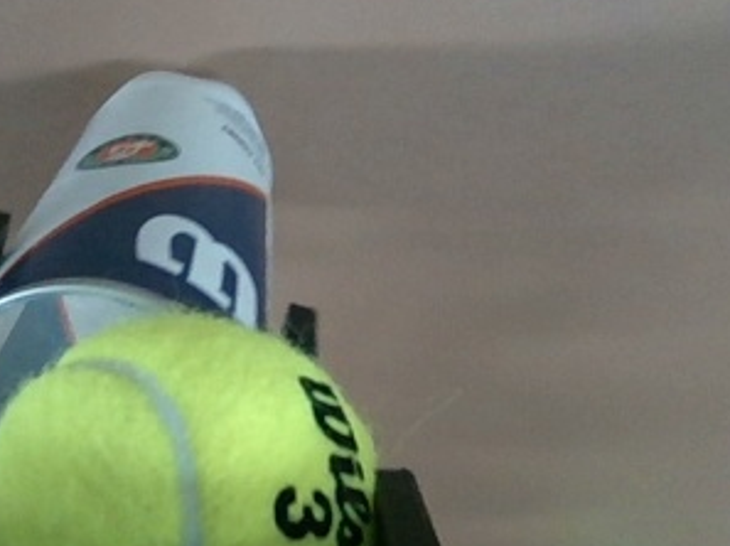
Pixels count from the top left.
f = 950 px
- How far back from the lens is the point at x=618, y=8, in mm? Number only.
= 397
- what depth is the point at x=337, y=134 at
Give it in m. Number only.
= 0.416
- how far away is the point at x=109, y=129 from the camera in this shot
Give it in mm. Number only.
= 317
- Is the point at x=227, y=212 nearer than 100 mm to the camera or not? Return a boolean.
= False
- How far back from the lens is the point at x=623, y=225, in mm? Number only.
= 451
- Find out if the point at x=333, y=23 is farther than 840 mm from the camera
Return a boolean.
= False
